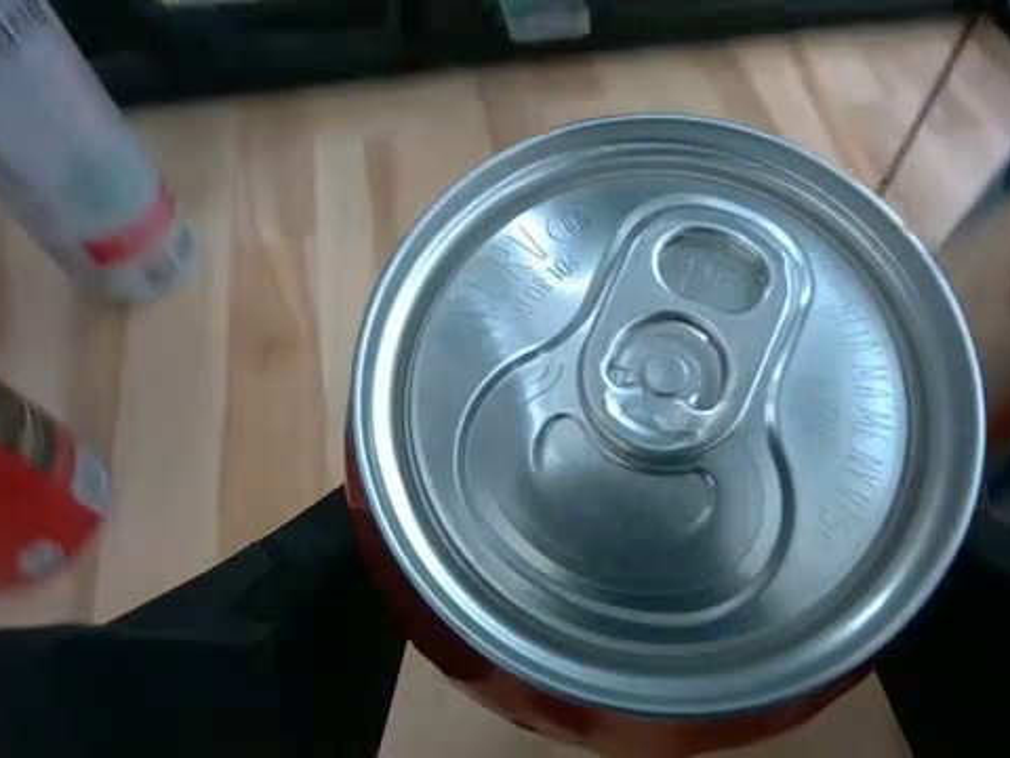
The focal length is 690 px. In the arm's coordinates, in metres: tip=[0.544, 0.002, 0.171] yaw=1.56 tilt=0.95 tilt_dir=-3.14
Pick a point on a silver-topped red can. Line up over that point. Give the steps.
Silver-topped red can: at (663, 441)
Going straight down, the gripper lands at: (643, 489)
Offset right in the image ≈ -0.002 m
Offset up in the image ≈ -0.013 m, ignoring height (the point only appears above the landing spot because of the viewpoint)
Image right, in the arm's axes = (cos(yaw), sin(yaw)) = (cos(1.56), sin(1.56)) = (0.011, 1.000)
Image up, in the arm's axes = (-sin(yaw), cos(yaw)) = (-1.000, 0.011)
Move = offset right × image right + offset up × image up = -0.002 × (0.011, 1.000) + (-0.013) × (-1.000, 0.011) = (0.013, -0.002) m
Goal = tip + move = (0.544, 0.002) + (0.013, -0.002) = (0.557, 0.000) m
Distance to move = √(0.013² + (-0.002)²) = 0.013 m
Lined up before moving (within 0.02 m)? 0.013 < 0.02, so yes
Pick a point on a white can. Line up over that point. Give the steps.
White can: at (9, 97)
Going straight down, the gripper lands at: (643, 489)
Offset right in the image ≈ -0.203 m
Offset up in the image ≈ 0.157 m
Image right, in the arm's axes = (cos(yaw), sin(yaw)) = (cos(1.56), sin(1.56)) = (0.011, 1.000)
Image up, in the arm's axes = (-sin(yaw), cos(yaw)) = (-1.000, 0.011)
Move = offset right × image right + offset up × image up = -0.203 × (0.011, 1.000) + 0.157 × (-1.000, 0.011) = (-0.159, -0.201) m
Goal = tip + move = (0.544, 0.002) + (-0.159, -0.201) = (0.385, -0.199) m
Distance to move = √((-0.159)² + (-0.201)²) = 0.256 m
Lined up before moving (within 0.02 m)? 0.256 ≥ 0.02, so no
